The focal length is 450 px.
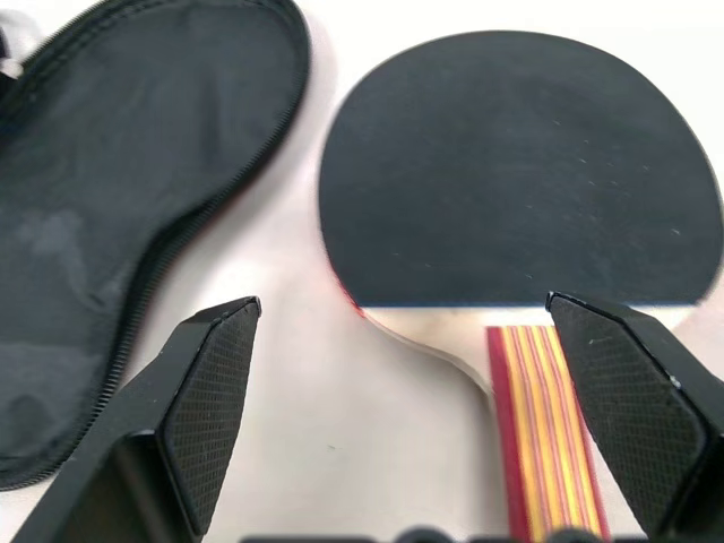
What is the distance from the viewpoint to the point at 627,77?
16.8cm

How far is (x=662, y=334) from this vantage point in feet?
0.242

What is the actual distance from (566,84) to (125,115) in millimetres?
194

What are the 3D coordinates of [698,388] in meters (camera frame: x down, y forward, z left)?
(0.017, 0.063, -0.049)

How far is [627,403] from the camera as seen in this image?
7.4 cm

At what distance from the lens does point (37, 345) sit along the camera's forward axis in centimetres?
16.6

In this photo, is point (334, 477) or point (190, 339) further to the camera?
point (334, 477)

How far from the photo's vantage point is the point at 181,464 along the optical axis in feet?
0.206

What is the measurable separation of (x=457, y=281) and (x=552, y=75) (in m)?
0.096

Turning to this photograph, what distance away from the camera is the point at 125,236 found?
181 mm

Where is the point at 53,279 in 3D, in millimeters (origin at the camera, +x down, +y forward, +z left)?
(4, 176, 121)

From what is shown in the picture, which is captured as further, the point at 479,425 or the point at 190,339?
the point at 479,425

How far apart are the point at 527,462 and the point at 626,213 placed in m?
0.087

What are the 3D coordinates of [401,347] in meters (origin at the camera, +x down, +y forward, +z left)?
(0.026, 0.151, -0.015)

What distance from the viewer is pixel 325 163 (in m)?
0.170

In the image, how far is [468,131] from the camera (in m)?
0.167

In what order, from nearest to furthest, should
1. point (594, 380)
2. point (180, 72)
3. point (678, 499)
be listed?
1. point (678, 499)
2. point (594, 380)
3. point (180, 72)

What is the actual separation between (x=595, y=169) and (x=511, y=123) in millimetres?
34

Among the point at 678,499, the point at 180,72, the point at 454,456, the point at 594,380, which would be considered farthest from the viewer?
the point at 180,72

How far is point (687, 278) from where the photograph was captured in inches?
5.25

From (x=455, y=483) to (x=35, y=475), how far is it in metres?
0.136

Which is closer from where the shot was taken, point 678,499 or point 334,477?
point 678,499

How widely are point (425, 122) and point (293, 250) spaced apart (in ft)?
0.231
